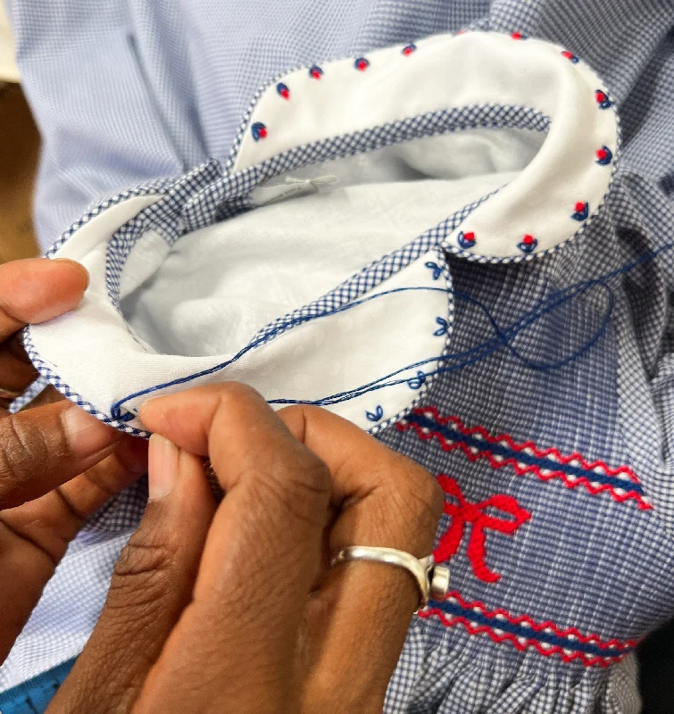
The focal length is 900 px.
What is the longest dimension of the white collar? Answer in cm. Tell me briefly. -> 14.7 cm.
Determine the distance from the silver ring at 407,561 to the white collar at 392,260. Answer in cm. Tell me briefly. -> That's roughly 6.9 cm.
